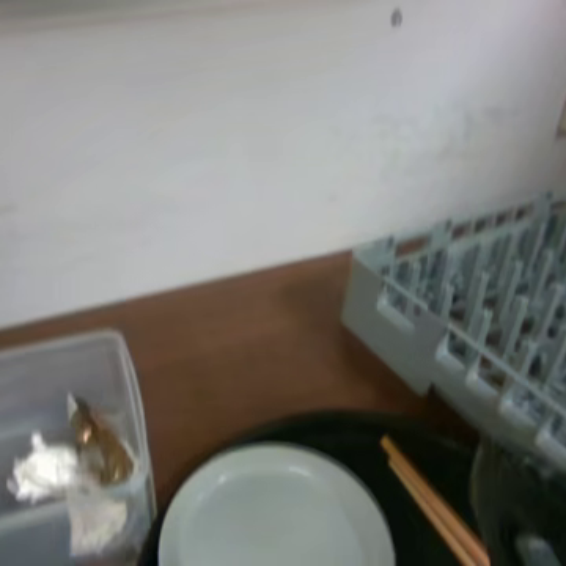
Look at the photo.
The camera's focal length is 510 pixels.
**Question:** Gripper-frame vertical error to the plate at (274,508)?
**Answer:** It's 305 mm down in the gripper's frame.

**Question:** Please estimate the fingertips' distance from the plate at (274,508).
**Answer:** I'd put it at 396 mm.

